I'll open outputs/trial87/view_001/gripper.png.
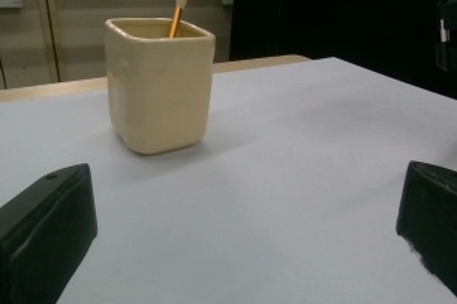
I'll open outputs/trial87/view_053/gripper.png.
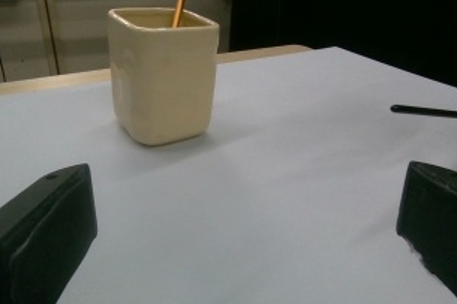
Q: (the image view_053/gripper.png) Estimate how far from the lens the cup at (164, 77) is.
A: ~26.9 centimetres
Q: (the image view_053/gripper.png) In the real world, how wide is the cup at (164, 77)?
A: ~9.7 centimetres
